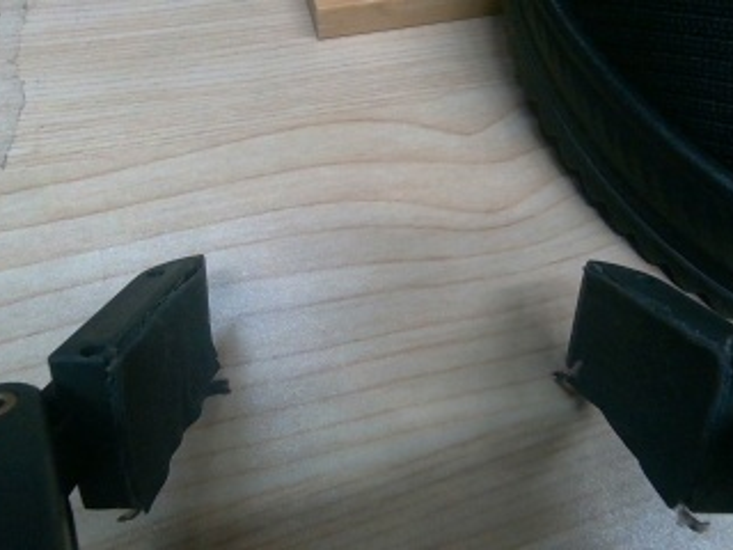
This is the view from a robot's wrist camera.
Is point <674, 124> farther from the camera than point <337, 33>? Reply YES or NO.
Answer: NO
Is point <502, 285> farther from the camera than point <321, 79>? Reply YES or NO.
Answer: NO
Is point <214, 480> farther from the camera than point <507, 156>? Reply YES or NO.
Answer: NO
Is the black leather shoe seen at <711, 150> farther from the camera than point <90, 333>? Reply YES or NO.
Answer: YES
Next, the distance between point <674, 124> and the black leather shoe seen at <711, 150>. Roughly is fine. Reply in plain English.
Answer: distance from point <674, 124> to the black leather shoe seen at <711, 150> is roughly 8 mm
